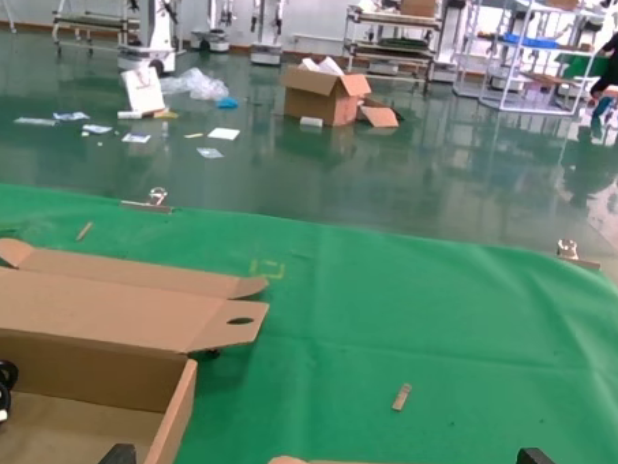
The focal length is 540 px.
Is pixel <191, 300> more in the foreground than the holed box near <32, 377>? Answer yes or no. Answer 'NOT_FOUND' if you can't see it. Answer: no
